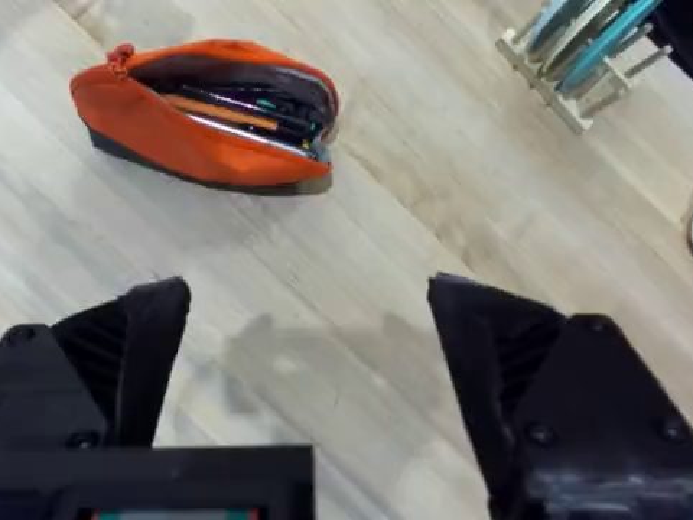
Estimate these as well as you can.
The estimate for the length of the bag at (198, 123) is 22.6 cm.
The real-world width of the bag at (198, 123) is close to 11.8 cm.
